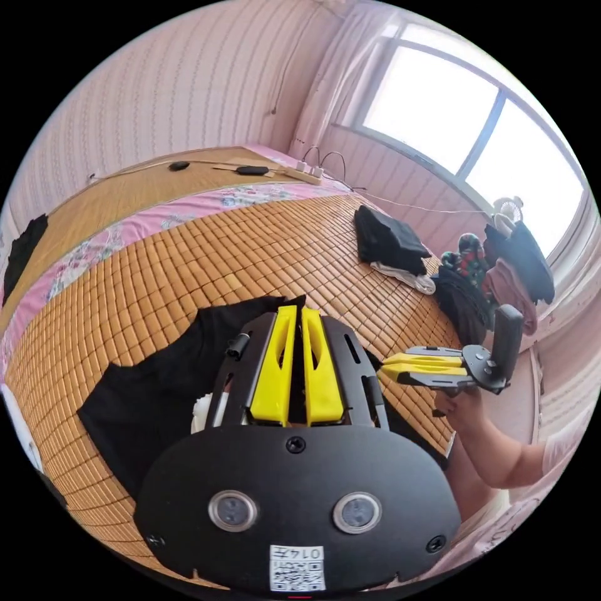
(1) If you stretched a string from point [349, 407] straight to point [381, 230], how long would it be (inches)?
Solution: 20.7 in
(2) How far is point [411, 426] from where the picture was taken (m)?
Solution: 0.251 m
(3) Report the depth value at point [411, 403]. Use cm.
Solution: 28.4 cm
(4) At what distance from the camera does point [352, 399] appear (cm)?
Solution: 6.4 cm
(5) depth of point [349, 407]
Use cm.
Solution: 6.1 cm
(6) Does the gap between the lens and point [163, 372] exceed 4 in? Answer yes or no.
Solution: yes
